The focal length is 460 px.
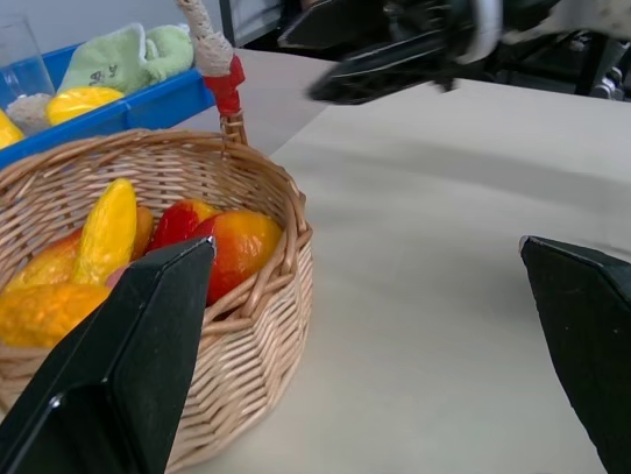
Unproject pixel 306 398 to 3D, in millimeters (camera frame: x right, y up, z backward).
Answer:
(-5, -95, -273)

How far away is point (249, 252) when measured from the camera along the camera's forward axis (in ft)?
0.89

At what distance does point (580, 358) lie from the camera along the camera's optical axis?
77 mm

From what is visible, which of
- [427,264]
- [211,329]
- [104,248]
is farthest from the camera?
[427,264]

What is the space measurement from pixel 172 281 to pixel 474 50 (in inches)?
8.34

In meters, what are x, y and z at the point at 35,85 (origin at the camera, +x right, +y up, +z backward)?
(-0.334, 0.181, -0.552)

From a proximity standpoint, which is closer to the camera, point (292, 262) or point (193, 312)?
point (193, 312)

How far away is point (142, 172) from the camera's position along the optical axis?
331 mm

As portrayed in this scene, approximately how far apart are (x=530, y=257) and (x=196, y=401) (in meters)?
0.17

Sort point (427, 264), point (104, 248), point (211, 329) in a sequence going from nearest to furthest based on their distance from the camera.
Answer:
point (211, 329) < point (104, 248) < point (427, 264)

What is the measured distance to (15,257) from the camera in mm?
295

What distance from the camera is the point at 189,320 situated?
0.09 meters

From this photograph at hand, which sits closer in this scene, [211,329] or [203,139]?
[211,329]

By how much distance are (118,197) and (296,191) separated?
0.366ft

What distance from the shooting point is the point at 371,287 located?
340 mm

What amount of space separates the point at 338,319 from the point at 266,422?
8.6 cm

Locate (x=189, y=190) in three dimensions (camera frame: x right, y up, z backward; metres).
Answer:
(-0.093, 0.035, -0.343)

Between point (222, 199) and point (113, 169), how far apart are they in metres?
0.08

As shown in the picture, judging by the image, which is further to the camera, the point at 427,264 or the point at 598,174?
the point at 598,174

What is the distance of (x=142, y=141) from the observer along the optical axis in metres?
0.32

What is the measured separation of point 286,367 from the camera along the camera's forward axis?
10.58 inches

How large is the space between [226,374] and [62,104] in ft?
1.38

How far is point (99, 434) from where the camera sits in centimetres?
6.2
